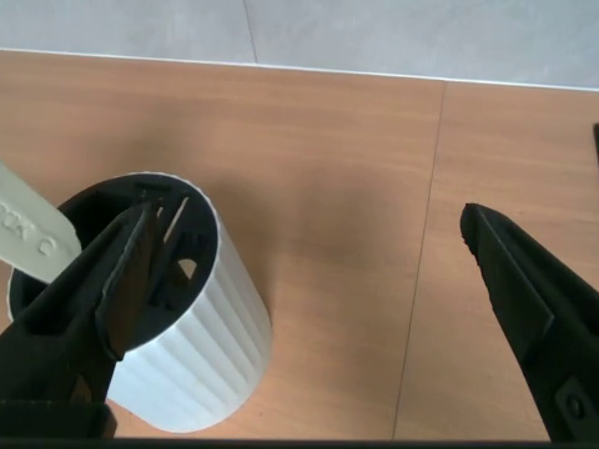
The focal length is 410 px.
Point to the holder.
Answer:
(196, 337)

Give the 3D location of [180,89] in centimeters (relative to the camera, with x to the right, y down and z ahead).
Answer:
(-21.1, -23.8, 70.8)

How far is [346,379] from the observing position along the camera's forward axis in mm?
416

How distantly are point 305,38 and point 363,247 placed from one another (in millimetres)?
346

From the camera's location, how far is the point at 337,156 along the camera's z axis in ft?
1.94

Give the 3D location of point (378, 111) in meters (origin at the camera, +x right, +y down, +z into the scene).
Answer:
(0.115, -0.166, 0.607)

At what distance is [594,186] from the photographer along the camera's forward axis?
52.0cm

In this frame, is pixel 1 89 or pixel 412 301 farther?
pixel 1 89

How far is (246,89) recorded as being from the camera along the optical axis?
2.235 ft

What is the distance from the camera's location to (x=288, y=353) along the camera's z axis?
437 mm

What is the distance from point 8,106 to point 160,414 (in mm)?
740

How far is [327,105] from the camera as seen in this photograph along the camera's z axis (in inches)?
24.70

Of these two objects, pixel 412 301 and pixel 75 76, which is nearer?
pixel 412 301

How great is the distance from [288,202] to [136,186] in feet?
0.95

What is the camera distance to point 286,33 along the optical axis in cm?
63.1

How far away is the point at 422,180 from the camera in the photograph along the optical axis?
55.1cm

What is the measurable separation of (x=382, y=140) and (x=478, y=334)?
290mm

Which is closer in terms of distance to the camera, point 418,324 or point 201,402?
point 201,402
